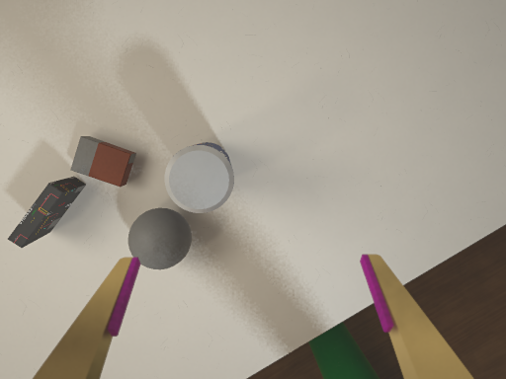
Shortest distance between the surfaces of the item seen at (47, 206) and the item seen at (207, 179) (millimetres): 113 mm
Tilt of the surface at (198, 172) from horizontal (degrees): 0 degrees
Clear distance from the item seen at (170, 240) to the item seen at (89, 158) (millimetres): 37 mm
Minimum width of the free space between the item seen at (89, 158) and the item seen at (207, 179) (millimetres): 55 mm
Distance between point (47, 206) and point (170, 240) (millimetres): 122 mm
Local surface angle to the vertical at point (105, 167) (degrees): 90 degrees
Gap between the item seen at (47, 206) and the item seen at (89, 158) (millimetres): 11 mm
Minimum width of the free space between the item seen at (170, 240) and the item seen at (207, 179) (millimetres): 33 mm
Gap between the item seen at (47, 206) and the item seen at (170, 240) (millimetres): 70 mm
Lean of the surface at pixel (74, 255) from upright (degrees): 90 degrees
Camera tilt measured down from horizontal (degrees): 79 degrees
